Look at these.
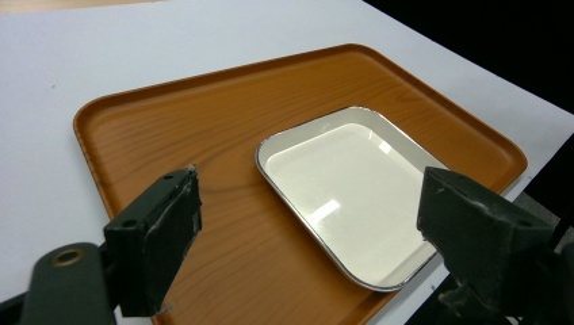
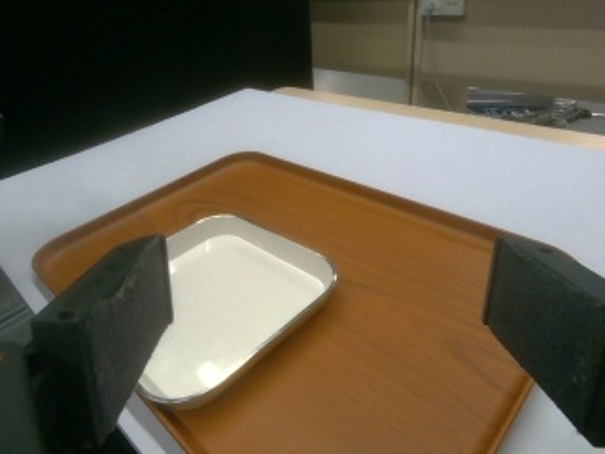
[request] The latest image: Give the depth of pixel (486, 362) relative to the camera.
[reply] Around 0.238 metres
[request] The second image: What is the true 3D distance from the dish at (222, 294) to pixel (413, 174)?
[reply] Around 0.243 metres
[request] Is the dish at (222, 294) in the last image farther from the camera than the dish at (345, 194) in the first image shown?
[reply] Yes
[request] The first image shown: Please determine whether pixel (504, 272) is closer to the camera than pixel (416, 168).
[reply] Yes
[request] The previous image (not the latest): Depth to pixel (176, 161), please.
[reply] Around 0.236 metres
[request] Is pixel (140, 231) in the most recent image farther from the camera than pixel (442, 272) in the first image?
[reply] Yes
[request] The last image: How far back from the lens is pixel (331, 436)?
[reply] Around 0.210 metres
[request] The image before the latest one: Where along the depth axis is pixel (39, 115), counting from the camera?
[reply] Around 0.245 metres
